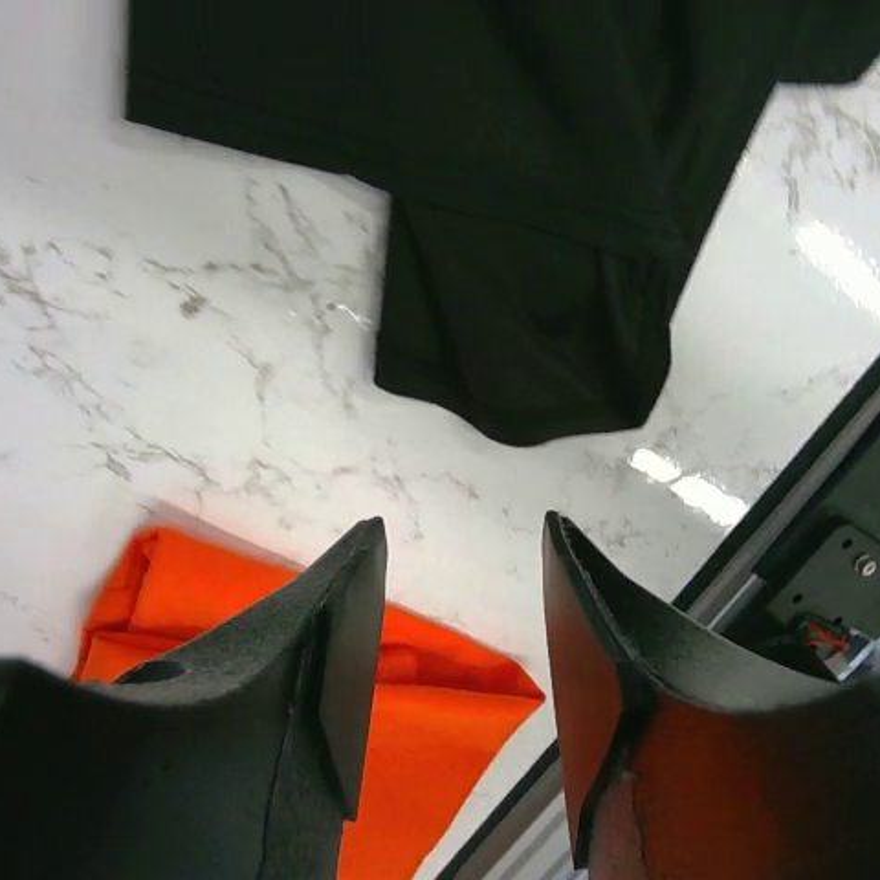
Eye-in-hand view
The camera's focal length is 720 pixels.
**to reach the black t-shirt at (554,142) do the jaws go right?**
Yep

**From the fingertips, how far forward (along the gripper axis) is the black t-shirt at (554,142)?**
16 cm

